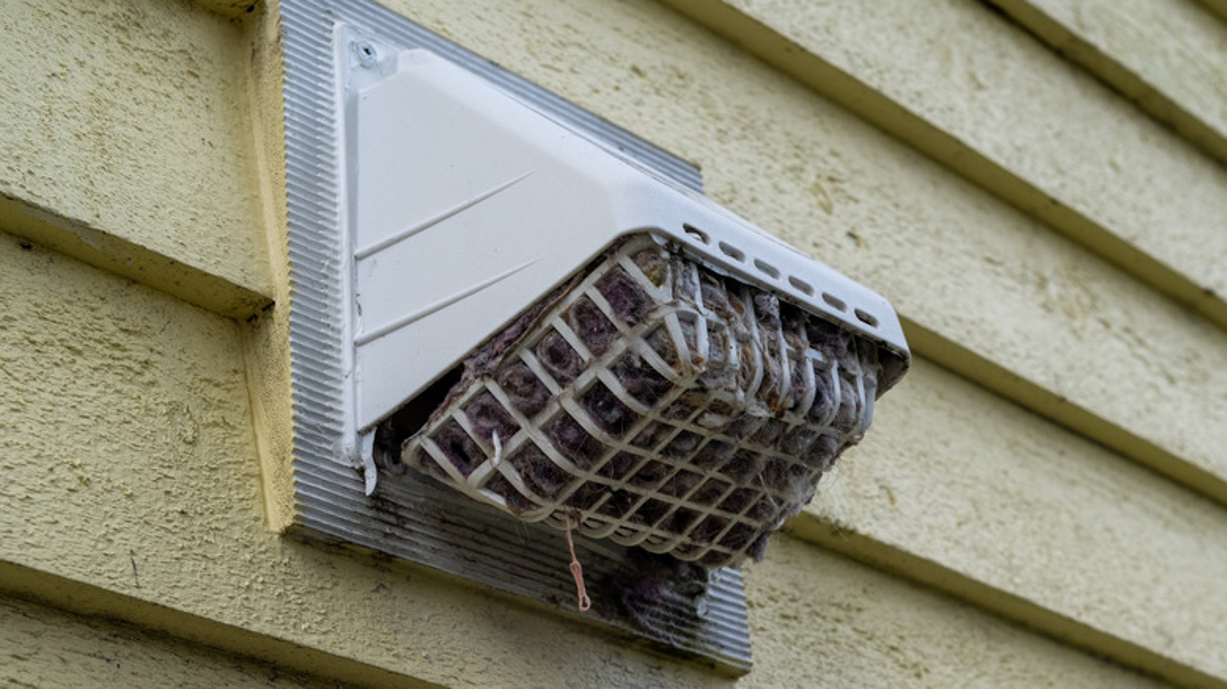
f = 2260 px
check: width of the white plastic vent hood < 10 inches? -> yes
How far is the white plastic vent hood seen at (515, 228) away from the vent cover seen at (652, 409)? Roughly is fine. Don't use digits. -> three inches
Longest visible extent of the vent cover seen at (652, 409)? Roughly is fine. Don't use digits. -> six inches
